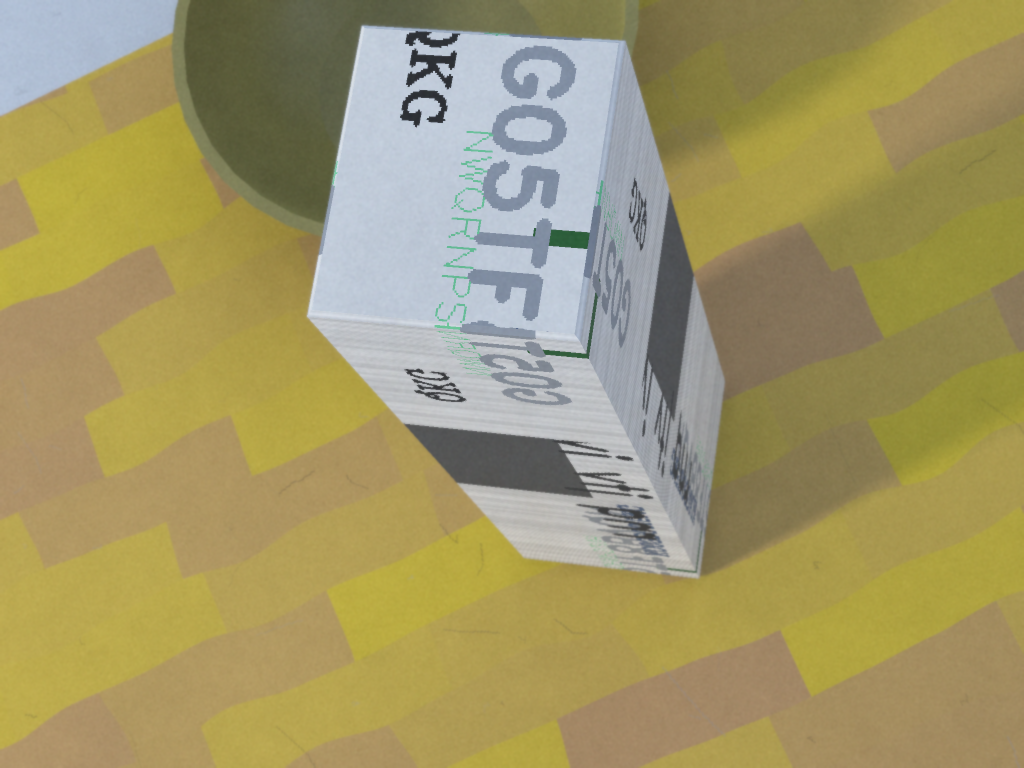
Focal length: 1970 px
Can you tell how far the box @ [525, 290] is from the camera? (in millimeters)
274

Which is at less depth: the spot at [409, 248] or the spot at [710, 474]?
spot at [409, 248]

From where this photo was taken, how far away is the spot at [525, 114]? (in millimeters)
281

